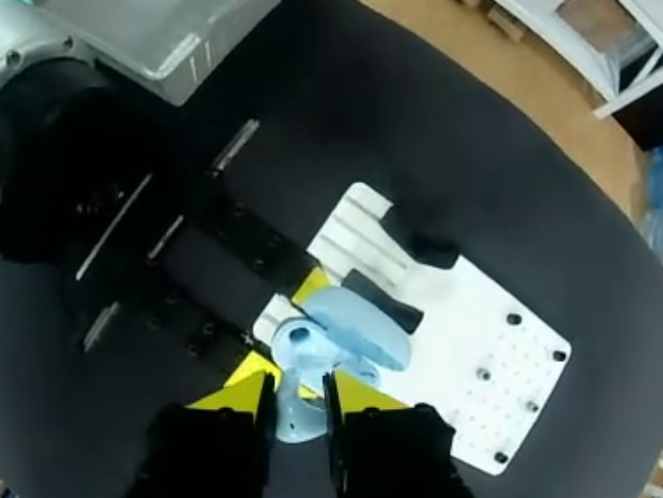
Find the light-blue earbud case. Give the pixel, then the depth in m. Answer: (355,326), 0.141 metres
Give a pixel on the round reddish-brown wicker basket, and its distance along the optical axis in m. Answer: Round reddish-brown wicker basket not visible.
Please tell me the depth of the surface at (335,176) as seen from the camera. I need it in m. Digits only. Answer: 0.322
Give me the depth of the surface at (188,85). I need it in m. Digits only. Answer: 0.290
